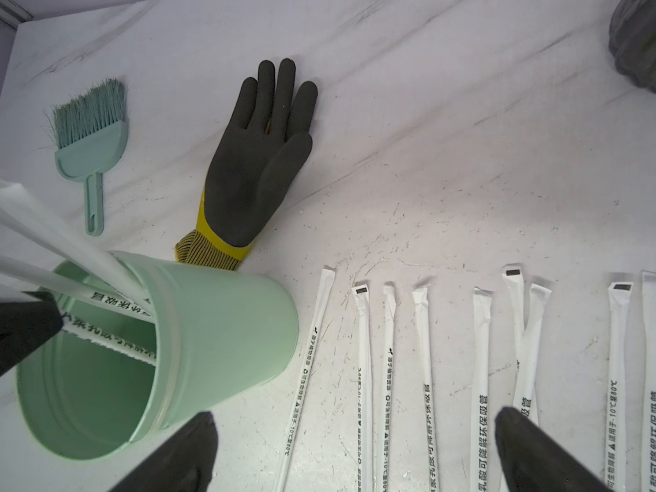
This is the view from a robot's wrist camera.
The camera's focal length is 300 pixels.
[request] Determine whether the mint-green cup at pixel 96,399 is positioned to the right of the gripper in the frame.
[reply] No.
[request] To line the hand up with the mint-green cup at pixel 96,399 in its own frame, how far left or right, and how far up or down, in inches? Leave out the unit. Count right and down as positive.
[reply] [-6.7, 3.0]
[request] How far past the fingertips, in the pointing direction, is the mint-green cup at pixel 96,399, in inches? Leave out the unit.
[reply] 2.8
